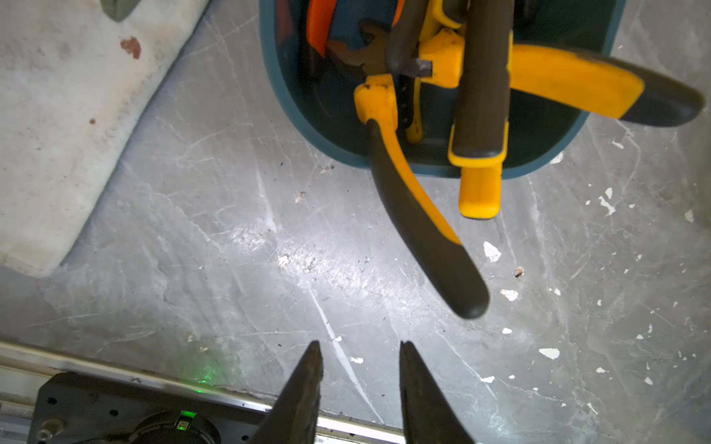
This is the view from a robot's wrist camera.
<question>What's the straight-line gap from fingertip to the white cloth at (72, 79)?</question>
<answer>20.8cm</answer>
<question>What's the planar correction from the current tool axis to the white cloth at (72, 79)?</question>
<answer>16.2cm left, 8.9cm up</answer>
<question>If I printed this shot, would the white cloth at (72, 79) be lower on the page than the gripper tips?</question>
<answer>no</answer>
